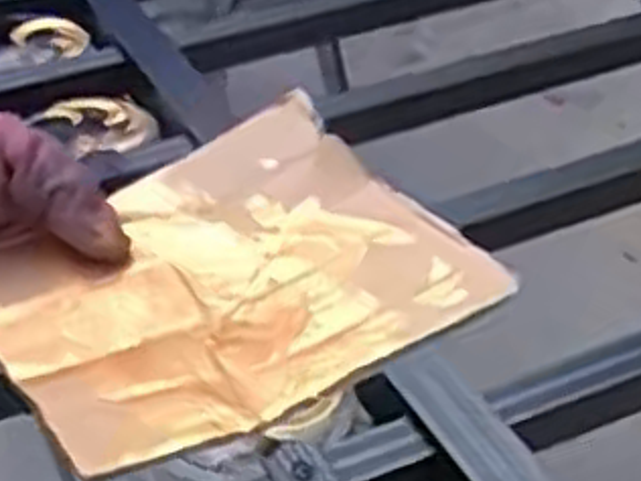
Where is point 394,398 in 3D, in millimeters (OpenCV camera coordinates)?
(32, 69, 543)

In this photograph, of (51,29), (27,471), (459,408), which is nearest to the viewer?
(459,408)

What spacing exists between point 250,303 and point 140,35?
42.9cm

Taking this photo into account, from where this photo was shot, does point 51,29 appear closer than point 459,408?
No

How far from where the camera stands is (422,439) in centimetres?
52.0

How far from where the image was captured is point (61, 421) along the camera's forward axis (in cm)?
35.6

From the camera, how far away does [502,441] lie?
20.30 inches

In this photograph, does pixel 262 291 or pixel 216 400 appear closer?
pixel 216 400

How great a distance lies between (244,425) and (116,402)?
39 mm

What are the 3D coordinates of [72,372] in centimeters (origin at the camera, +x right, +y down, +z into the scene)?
(-7.6, 4.1, 38.0)

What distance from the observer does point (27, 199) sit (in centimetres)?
43.1

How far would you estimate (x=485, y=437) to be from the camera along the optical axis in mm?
518

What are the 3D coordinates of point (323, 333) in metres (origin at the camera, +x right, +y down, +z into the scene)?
(0.001, 0.030, 0.394)

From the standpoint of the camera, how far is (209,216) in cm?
45.3

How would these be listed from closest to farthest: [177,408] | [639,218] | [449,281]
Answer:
[177,408] < [449,281] < [639,218]

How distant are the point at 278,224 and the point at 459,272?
0.241 feet

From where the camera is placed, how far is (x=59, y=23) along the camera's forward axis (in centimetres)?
84.5

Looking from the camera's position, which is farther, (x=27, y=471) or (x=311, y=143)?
(x=27, y=471)

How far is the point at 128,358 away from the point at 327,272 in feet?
0.25

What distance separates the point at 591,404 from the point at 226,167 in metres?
0.21

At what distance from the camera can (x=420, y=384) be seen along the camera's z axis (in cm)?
53.1

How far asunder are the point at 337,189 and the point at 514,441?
142mm

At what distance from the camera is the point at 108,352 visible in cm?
39.4
